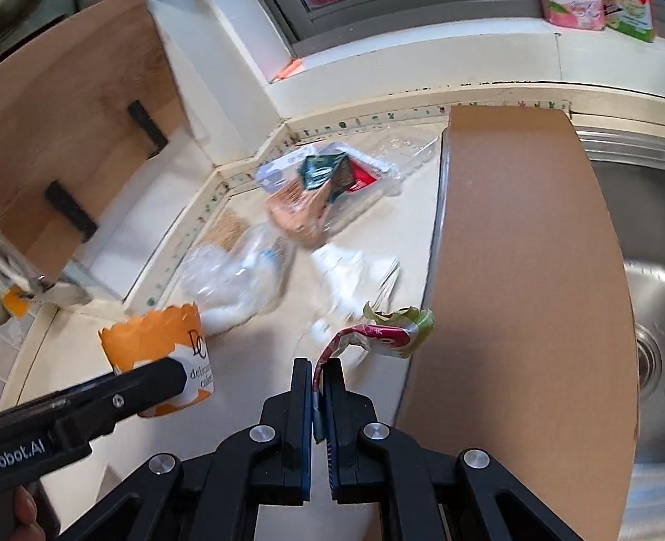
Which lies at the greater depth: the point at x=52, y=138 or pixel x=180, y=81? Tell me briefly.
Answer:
Pixel x=180, y=81 is deeper.
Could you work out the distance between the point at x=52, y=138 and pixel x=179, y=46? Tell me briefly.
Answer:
~198 mm
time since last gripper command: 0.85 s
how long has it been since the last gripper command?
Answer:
0.85 s
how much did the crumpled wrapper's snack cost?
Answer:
can't tell from the photo
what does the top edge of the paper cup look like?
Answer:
wavy, scalloped edge
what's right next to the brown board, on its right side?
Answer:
a metal sink
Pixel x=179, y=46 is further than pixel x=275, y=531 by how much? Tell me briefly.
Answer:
My estimate is 142 mm.
